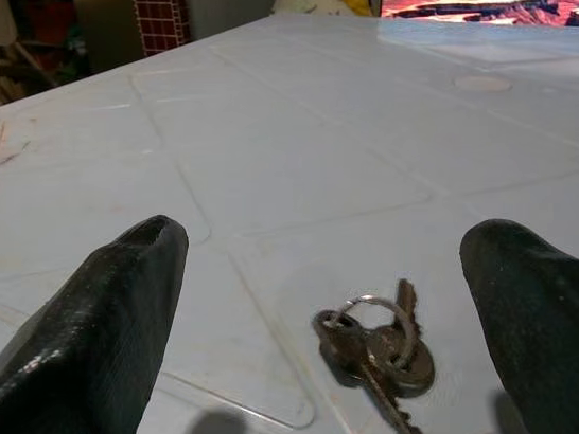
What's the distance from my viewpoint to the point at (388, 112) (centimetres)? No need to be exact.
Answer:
32 cm
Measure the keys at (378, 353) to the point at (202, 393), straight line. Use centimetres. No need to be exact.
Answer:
5 cm
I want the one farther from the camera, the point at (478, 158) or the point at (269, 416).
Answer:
The point at (478, 158)
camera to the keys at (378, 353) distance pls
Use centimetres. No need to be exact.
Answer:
13 cm
